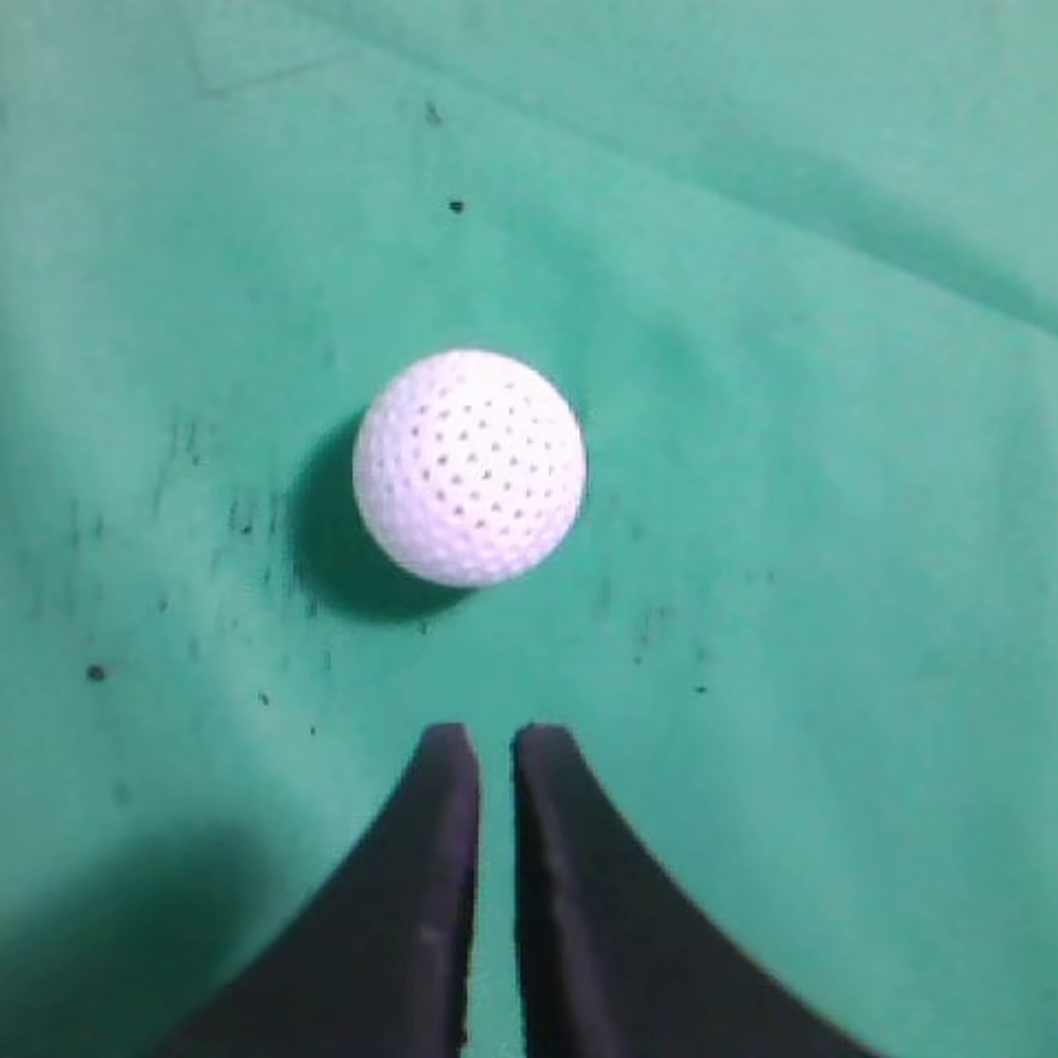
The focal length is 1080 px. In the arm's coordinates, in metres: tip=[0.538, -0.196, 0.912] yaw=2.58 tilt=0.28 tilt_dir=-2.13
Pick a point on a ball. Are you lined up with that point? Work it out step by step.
Ball: pixel (470, 468)
Going straight down, the gripper lands at: (479, 587)
Gap right in the image ≈ -0.001 m
Gap up in the image ≈ 0.021 m
Image right, in the arm's axes = (cos(yaw), sin(yaw)) = (cos(2.58), sin(2.58)) = (-0.846, 0.533)
Image up, in the arm's axes = (-sin(yaw), cos(yaw)) = (-0.533, -0.846)
Move = gap right * image right + gap up * image up = -0.001 * (-0.846, 0.533) + 0.021 * (-0.533, -0.846) = (-0.010, -0.018) m
New position = tip + move = (0.538, -0.196) + (-0.010, -0.018) = (0.528, -0.214) m
Distance to move = sqrt((-0.010)^2 + (-0.018)^2) = 0.021 m
Lined up (within 0.02 m)? 0.021 >= 0.02, so no
